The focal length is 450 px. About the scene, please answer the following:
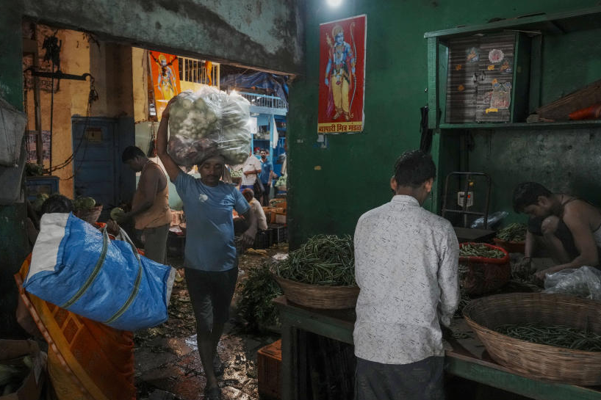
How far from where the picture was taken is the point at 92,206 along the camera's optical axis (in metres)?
6.13

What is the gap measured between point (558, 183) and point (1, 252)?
574cm

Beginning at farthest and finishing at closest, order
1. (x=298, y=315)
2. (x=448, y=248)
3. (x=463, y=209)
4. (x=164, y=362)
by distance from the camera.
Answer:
1. (x=463, y=209)
2. (x=164, y=362)
3. (x=298, y=315)
4. (x=448, y=248)

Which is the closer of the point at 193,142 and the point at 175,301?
the point at 193,142

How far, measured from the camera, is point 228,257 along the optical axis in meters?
3.89

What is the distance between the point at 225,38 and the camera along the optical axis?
18.7 ft

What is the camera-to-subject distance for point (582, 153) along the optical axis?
4942 mm

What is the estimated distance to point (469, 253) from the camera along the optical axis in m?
3.37

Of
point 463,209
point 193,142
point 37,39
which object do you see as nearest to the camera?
point 193,142

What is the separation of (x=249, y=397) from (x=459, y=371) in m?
2.18

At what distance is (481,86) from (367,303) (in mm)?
3334

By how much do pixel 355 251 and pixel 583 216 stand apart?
243cm

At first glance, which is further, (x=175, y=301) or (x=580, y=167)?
(x=175, y=301)

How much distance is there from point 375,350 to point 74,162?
1004 centimetres

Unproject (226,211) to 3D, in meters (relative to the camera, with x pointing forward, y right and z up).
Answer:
(3.92, -0.65, -0.10)

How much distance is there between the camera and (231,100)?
162 inches

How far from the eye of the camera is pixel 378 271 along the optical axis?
2488mm

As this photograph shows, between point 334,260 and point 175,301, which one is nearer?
point 334,260

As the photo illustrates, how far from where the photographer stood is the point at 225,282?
3.91m

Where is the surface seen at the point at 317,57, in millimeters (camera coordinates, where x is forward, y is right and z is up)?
(6775, 252, 2173)

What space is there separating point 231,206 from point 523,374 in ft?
8.49

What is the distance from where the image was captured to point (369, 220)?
101 inches

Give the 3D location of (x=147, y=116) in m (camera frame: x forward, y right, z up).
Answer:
(10.73, -3.69, 2.02)
